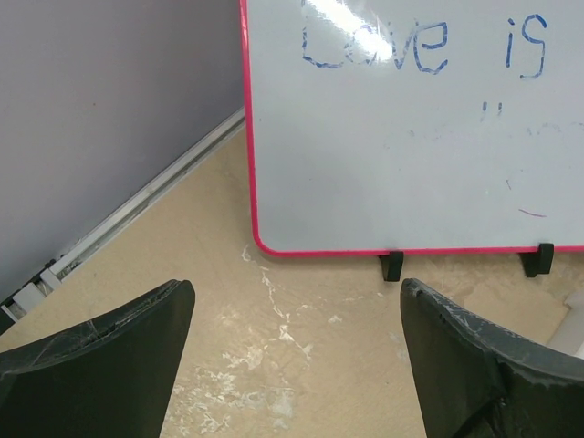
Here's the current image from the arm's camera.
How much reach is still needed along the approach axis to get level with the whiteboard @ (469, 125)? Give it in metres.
About 0.206 metres.
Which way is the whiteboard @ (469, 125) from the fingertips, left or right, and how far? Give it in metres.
0.140 metres right.
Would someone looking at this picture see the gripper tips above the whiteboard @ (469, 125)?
No.
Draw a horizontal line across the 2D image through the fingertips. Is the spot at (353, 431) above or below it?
Below.
